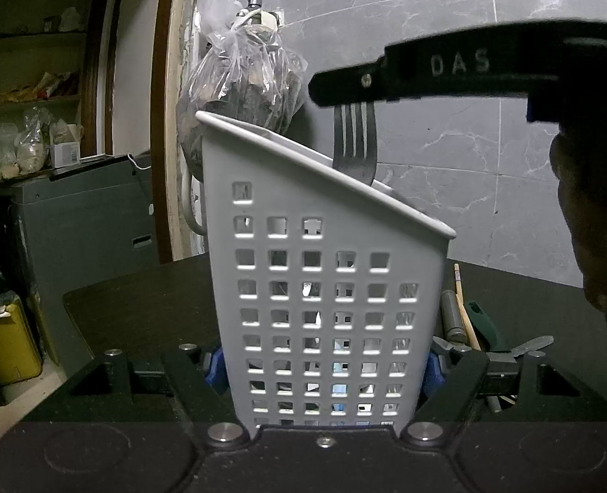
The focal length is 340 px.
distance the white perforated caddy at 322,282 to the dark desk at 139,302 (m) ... 0.329
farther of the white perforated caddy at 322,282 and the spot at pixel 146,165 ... spot at pixel 146,165
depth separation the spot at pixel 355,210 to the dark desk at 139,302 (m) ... 0.268
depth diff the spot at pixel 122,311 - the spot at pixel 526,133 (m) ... -0.055
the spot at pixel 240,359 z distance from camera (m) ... 0.115
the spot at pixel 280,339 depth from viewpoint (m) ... 0.113
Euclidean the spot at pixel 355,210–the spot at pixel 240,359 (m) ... 0.065
